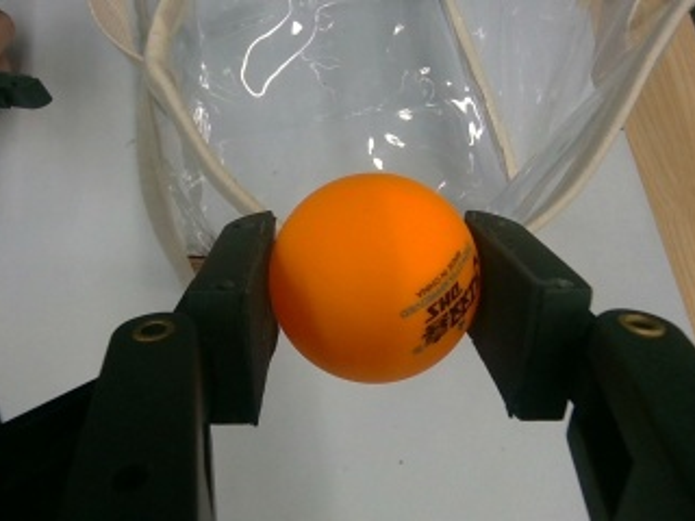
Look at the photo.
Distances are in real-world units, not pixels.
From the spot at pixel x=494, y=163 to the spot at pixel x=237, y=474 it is 0.277m.
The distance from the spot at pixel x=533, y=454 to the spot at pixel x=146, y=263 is 0.289m.
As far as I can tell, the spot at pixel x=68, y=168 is 0.342m from the camera.
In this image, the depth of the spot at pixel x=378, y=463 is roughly 0.303m.
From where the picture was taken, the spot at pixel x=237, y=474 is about 0.299m away.
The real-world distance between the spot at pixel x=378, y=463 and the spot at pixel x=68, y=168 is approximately 0.304m.
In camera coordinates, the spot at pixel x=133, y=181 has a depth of 0.340m.
